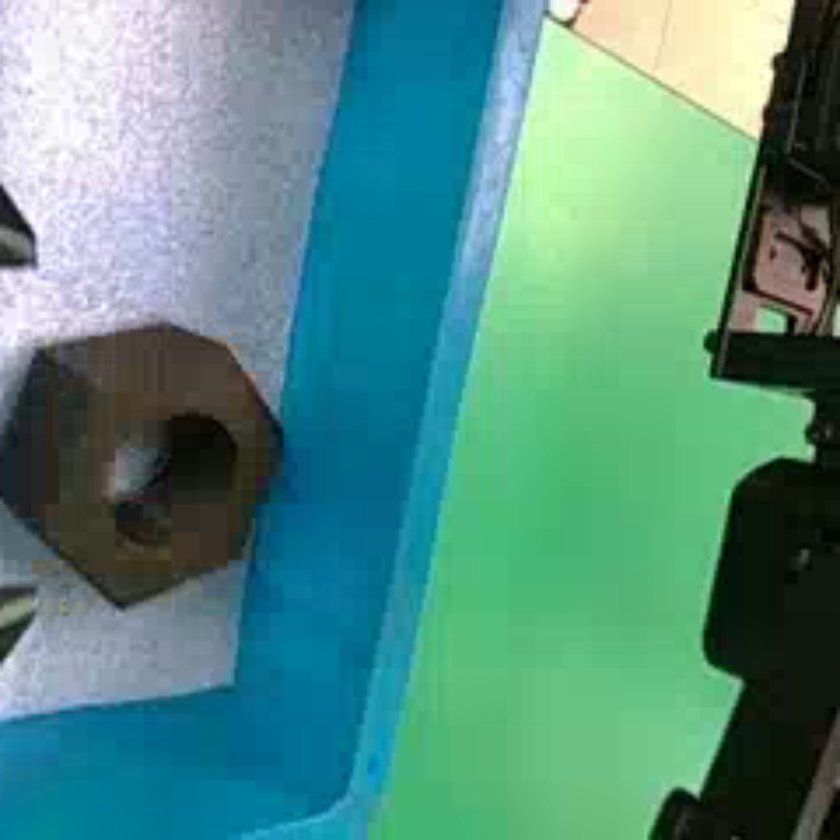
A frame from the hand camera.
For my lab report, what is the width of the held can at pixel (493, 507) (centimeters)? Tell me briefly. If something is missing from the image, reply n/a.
n/a

Give the pixel coordinates of a nut. If something is missing from the image, reply n/a.
(197, 386)

